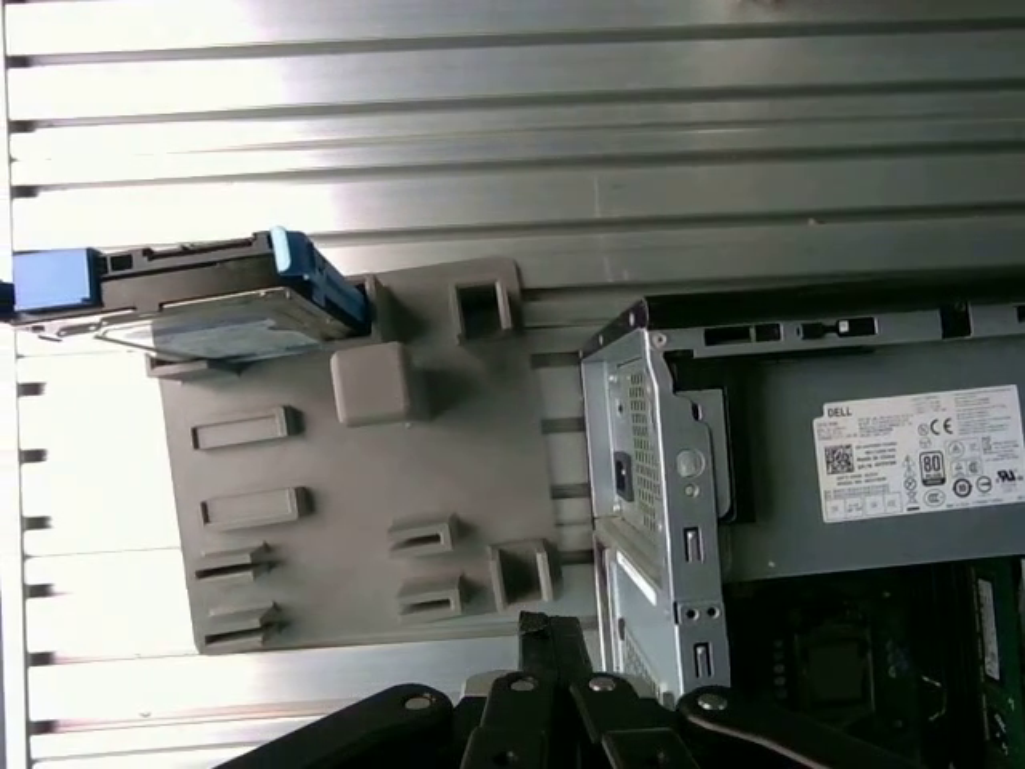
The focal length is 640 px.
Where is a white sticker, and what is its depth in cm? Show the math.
Position in the image: (931, 452)
Endpoints: (914, 396), (927, 512)
Size in pixels = sqrt((927 - 914)^2 + (512 - 396)^2) = 117 px
Actual size: about 4.2 cm
Distance = focal length * actual size / size in pixels = 640 * 4.2 / 117 = 23.0 cm
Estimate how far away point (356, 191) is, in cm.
38.1
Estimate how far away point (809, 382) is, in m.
0.23
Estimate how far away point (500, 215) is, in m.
0.38
